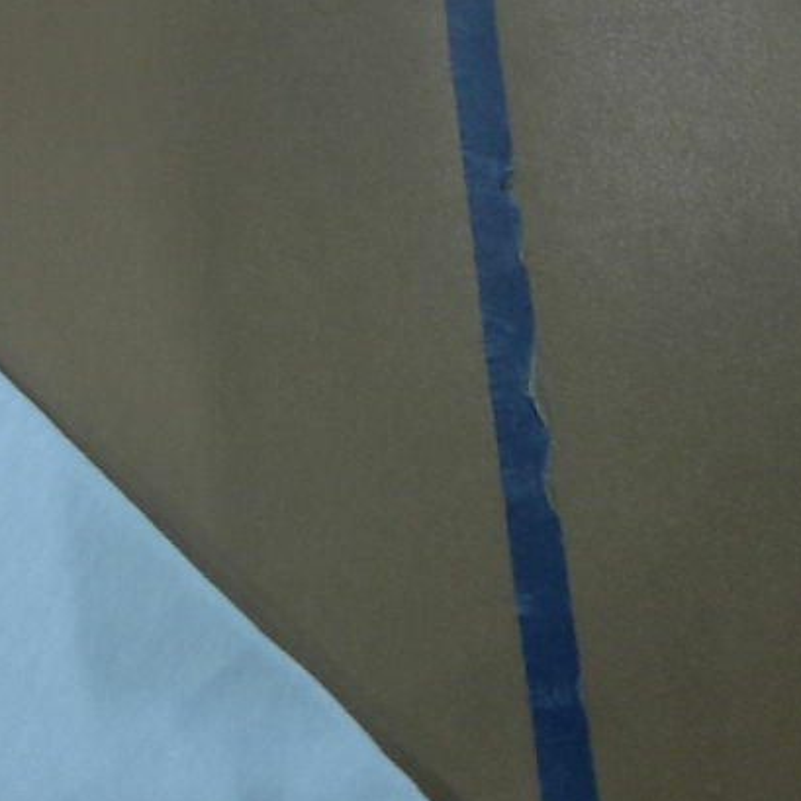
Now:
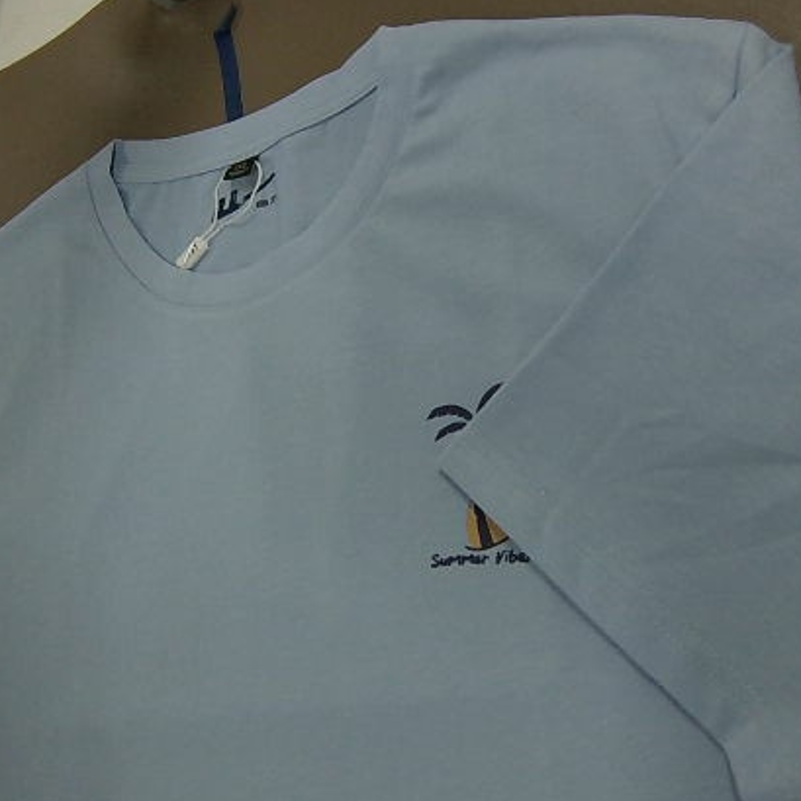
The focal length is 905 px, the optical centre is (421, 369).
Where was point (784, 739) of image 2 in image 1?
out of view
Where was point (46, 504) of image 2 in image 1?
out of view
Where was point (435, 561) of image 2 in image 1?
out of view
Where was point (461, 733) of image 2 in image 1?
out of view
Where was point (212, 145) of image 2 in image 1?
out of view
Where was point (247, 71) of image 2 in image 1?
out of view
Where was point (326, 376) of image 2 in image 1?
out of view
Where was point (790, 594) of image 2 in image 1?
out of view
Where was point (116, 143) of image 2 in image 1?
out of view
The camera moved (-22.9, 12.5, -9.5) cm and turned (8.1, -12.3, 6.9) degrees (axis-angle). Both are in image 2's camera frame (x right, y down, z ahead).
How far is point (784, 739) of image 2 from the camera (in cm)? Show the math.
In image 1: out of view, so can't triangulate
Estimated depth ≈ 28.0 cm
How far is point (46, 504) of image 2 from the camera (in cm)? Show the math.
In image 1: out of view, so can't triangulate
Estimated depth ≈ 44.4 cm
